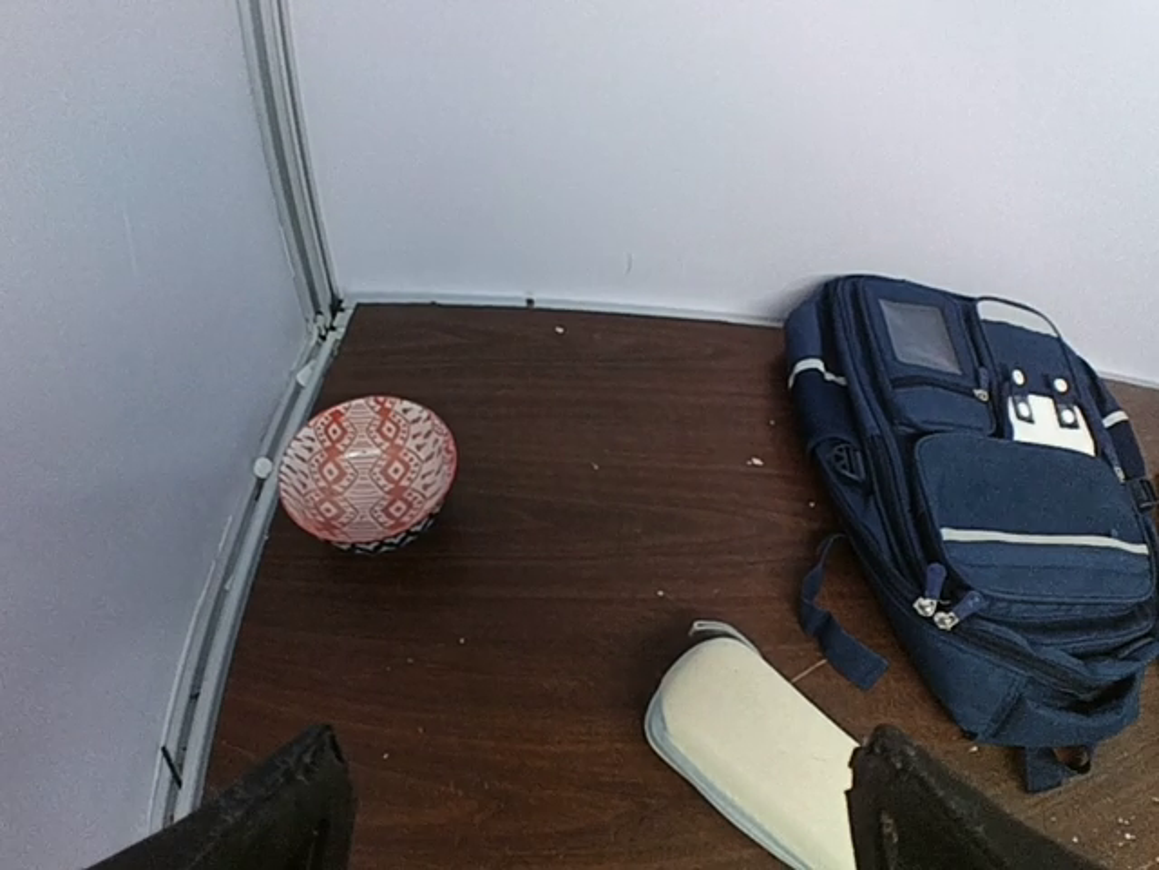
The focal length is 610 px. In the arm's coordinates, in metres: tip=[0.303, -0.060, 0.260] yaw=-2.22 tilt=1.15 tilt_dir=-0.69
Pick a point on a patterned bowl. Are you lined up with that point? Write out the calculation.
Patterned bowl: at (368, 470)
Going straight down, the gripper lands at: (560, 858)
Gap right in the image ≈ -0.147 m
Gap up in the image ≈ 0.243 m
Image right, in the arm's axes = (cos(yaw), sin(yaw)) = (cos(-2.22), sin(-2.22)) = (-0.605, -0.797)
Image up, in the arm's axes = (-sin(yaw), cos(yaw)) = (0.797, -0.605)
Move = gap right × image right + gap up × image up = -0.147 × (-0.605, -0.797) + 0.243 × (0.797, -0.605) = (0.283, -0.030) m
New position = tip + move = (0.303, -0.060) + (0.283, -0.030) = (0.586, -0.090) m
Length of the move = √(0.283² + (-0.030)²) = 0.285 m
Lined up (within 0.02 m)? 0.285 ≥ 0.02, so no
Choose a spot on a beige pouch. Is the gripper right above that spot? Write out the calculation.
Beige pouch: at (730, 724)
Going straight down, the gripper lands at: (560, 858)
Gap right in the image ≈ 0.085 m
Gap up in the image ≈ 0.065 m
Image right, in the arm's axes = (cos(yaw), sin(yaw)) = (cos(-2.22), sin(-2.22)) = (-0.605, -0.797)
Image up, in the arm's axes = (-sin(yaw), cos(yaw)) = (0.797, -0.605)
Move = gap right × image right + gap up × image up = 0.085 × (-0.605, -0.797) + 0.065 × (0.797, -0.605) = (0.000, -0.107) m
New position = tip + move = (0.303, -0.060) + (0.000, -0.107) = (0.303, -0.167) m
Length of the move = √(0.000² + (-0.107)²) = 0.107 m
Lined up (within 0.02 m)? 0.107 ≥ 0.02, so no
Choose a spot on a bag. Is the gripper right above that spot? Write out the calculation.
Bag: at (975, 452)
Going straight down, the gripper lands at: (560, 858)
Gap right in the image ≈ 0.312 m
Gap up in the image ≈ 0.258 m
Image right, in the arm's axes = (cos(yaw), sin(yaw)) = (cos(-2.22), sin(-2.22)) = (-0.605, -0.797)
Image up, in the arm's axes = (-sin(yaw), cos(yaw)) = (0.797, -0.605)
Move = gap right × image right + gap up × image up = 0.312 × (-0.605, -0.797) + 0.258 × (0.797, -0.605) = (0.017, -0.405) m
New position = tip + move = (0.303, -0.060) + (0.017, -0.405) = (0.320, -0.465) m
Length of the move = √(0.017² + (-0.405)²) = 0.405 m
Lined up (within 0.02 m)? 0.405 ≥ 0.02, so no
